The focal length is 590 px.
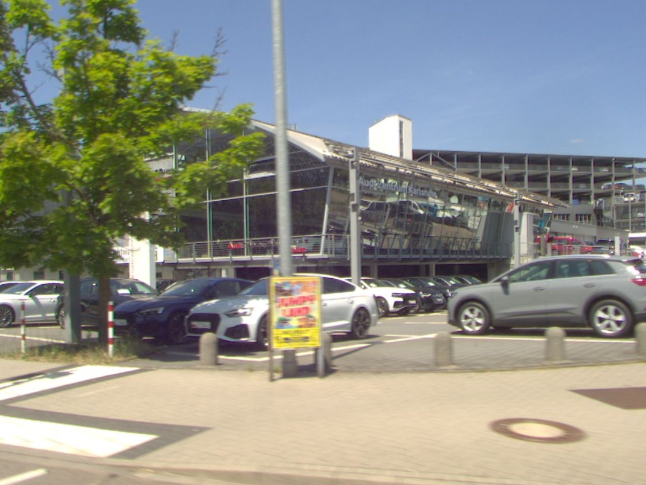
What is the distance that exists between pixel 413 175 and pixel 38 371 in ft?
92.3

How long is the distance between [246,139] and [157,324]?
412 cm

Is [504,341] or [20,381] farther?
[504,341]

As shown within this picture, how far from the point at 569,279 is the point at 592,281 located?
1.41ft

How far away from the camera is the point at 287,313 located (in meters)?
7.34

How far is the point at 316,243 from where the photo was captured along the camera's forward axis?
109ft

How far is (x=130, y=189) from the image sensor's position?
8.25m

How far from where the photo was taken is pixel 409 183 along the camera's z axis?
116 ft

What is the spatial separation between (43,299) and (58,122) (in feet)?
36.4

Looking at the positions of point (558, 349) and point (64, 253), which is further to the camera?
point (64, 253)

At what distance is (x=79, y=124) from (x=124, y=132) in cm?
112

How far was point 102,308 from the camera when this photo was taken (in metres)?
10.3

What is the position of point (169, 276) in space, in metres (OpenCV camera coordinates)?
(-9.67, 2.04, 36.70)

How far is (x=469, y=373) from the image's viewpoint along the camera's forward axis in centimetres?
783

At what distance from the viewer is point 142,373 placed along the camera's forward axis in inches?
308

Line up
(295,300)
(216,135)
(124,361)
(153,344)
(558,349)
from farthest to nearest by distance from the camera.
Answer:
(153,344), (216,135), (124,361), (558,349), (295,300)

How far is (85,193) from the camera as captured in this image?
10220mm

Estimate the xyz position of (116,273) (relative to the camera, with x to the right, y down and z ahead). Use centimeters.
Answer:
(-334, 47, 940)

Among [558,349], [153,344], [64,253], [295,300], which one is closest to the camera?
[295,300]

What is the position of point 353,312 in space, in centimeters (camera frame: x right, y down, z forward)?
(63, 142, 1256)

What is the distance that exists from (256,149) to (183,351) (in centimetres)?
376

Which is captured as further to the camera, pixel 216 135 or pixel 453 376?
pixel 216 135

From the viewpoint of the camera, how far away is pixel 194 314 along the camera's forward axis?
34.9ft
